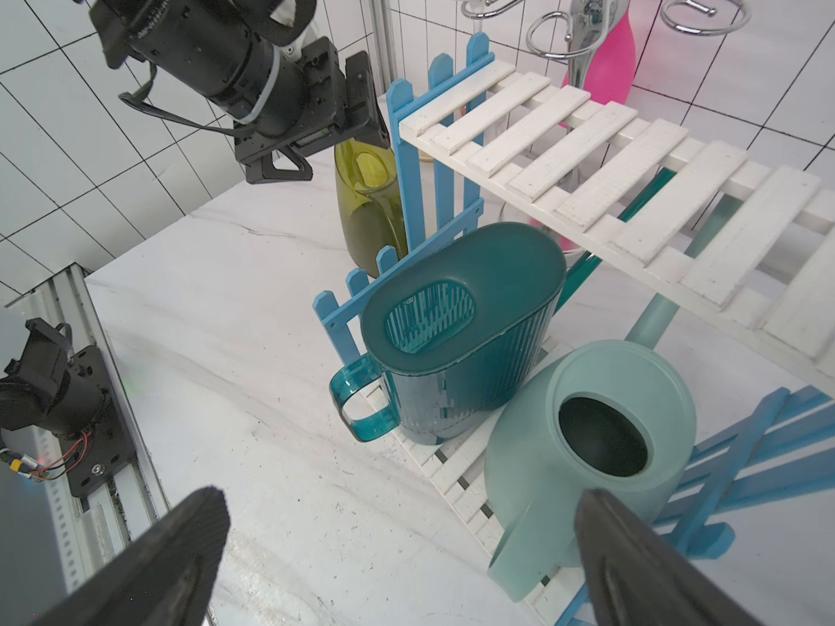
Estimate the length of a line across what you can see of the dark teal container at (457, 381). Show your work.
Physical span ≈ 18.8 cm
Opposite edges: (335, 403), (565, 279)
Apparent span = √((565 − 335)² + (403 − 279)²) = 261 px
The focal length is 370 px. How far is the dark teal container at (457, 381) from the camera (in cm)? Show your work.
Distance = focal length × physical span ÷ apparent span = 370 × 18.8 ÷ 261 = 26.7 cm
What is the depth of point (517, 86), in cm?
26.1
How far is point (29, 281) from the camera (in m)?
0.61
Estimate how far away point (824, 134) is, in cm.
38.8
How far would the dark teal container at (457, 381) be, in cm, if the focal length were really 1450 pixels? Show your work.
Distance = focal length × physical span ÷ apparent span = 1450 × 18.8 ÷ 261 = 104.4 cm
